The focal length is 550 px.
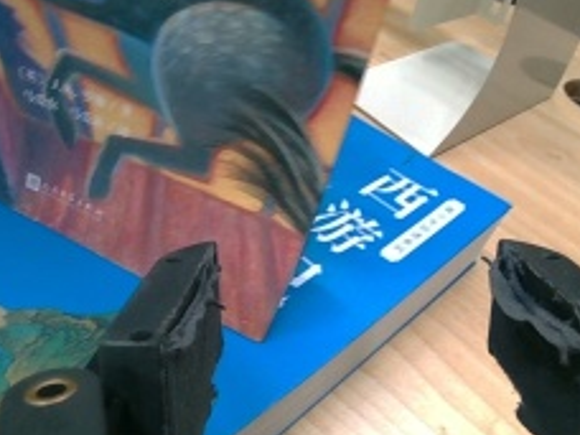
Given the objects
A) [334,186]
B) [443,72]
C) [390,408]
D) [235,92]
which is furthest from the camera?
[443,72]

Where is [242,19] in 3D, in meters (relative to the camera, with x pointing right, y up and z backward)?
(-0.011, 0.047, -0.134)

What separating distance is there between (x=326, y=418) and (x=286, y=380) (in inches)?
1.62

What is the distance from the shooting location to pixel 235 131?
0.486 ft

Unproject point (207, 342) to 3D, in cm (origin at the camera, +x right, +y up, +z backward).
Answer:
(-1.3, -2.0, -8.6)

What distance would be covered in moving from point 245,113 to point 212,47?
0.059 ft

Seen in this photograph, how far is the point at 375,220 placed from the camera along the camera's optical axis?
210 millimetres

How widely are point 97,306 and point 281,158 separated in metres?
0.076

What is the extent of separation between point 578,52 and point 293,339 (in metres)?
0.390

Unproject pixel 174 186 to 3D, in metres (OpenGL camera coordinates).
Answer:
(-0.034, 0.009, -0.164)

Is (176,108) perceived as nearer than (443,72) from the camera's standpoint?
Yes

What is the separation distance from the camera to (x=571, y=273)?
0.083 meters

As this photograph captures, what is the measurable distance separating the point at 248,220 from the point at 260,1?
5.8 cm

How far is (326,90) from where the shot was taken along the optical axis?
0.439 feet

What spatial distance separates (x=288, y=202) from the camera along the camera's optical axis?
0.492 feet

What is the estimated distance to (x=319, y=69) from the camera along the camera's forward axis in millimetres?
132

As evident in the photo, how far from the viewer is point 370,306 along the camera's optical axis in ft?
0.584

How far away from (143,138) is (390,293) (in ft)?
0.302

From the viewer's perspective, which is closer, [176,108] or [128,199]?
[176,108]

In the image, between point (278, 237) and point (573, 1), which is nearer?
point (278, 237)

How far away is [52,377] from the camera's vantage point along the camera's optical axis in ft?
0.220

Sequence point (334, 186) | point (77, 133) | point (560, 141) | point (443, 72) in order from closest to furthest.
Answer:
point (77, 133) < point (334, 186) < point (560, 141) < point (443, 72)

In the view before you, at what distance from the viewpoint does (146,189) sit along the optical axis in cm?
16.8
